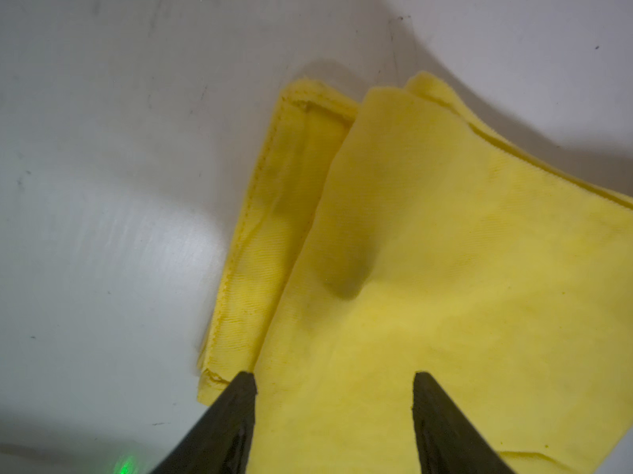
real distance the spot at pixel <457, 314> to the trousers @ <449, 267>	0.034 m
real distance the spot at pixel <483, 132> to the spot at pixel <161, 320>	0.190 m
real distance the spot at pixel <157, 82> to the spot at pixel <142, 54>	0.011 m
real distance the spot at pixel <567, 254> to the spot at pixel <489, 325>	0.059 m
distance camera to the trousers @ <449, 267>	0.136 m
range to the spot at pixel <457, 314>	0.151 m
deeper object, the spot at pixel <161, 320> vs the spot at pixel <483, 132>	the spot at pixel <161, 320>
